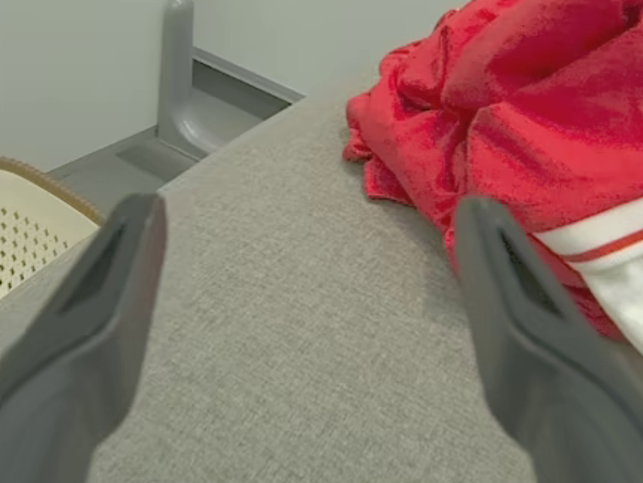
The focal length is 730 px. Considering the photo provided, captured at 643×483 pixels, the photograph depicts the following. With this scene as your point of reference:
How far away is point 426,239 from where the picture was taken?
1.061 feet

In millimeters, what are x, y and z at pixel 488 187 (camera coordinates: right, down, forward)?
(58, -19, 254)

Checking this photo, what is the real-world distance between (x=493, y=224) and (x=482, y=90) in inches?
7.57

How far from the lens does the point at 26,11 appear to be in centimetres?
63.1

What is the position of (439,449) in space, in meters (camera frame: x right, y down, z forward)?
(0.038, 0.067, 0.246)

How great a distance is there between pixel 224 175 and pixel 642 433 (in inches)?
11.55

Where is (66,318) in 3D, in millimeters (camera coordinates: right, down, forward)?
(-29, 9, 81)

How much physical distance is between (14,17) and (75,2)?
0.069 meters

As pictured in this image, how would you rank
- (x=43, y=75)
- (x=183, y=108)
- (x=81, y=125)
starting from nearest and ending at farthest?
(x=43, y=75) < (x=81, y=125) < (x=183, y=108)

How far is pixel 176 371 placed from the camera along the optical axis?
0.255 meters

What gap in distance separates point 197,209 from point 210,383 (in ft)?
0.326

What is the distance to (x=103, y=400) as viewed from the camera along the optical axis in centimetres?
8.0

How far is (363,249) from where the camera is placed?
1.023 feet

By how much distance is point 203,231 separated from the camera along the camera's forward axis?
0.314 metres

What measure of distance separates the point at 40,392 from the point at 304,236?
9.70 inches

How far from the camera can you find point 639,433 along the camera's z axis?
0.071 m

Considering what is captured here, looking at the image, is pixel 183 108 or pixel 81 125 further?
pixel 183 108

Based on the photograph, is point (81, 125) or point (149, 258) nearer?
point (149, 258)

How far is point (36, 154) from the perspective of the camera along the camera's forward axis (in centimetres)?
72.7

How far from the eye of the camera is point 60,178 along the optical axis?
0.774 meters

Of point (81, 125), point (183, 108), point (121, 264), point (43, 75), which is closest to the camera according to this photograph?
point (121, 264)

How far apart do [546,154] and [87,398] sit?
0.678 feet

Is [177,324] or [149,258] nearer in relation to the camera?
[149,258]
